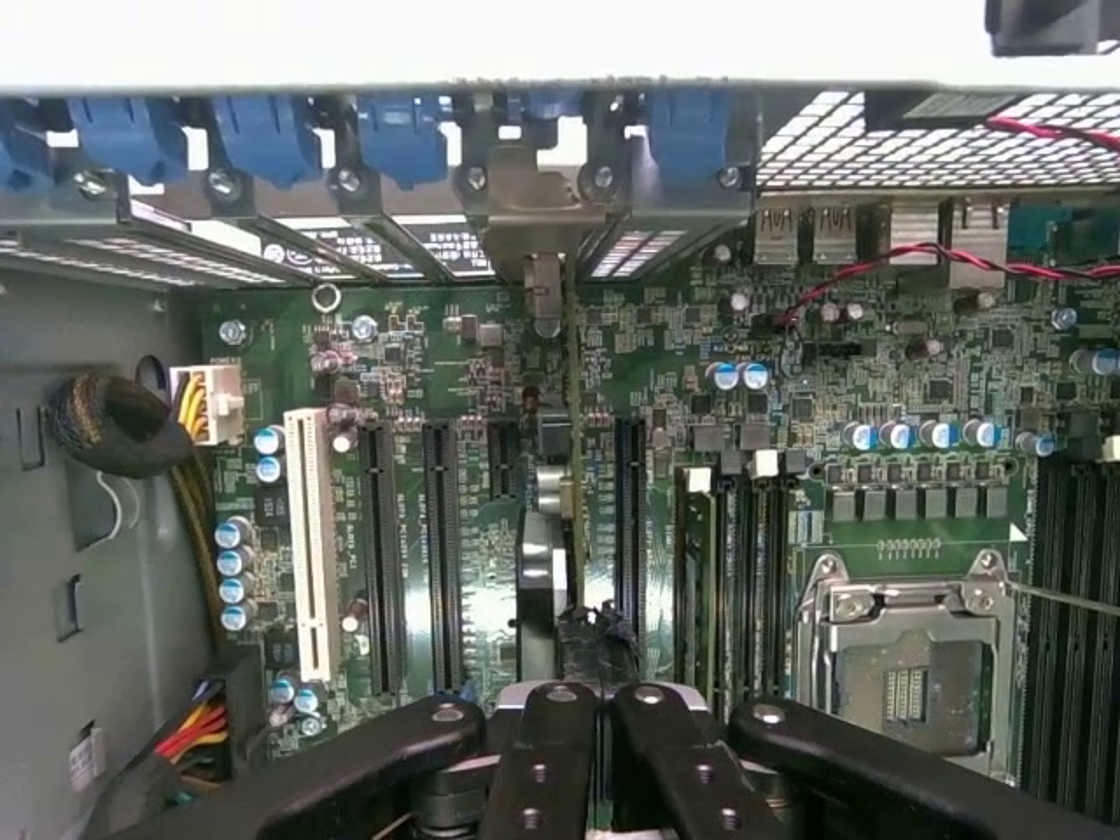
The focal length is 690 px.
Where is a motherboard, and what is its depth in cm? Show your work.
Pixel: (802, 499)
Opposite edges: (215, 479), (1034, 506)
Size in the image = √((1034 − 215)² + (506 − 479)²) = 819 px
Real size ≈ 27.3 cm
Depth = focal length × real size / size in the image = 690 × 27.3 / 819 = 23.0 cm
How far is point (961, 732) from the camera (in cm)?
23.8
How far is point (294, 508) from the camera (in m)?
0.21
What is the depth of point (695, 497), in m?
0.21
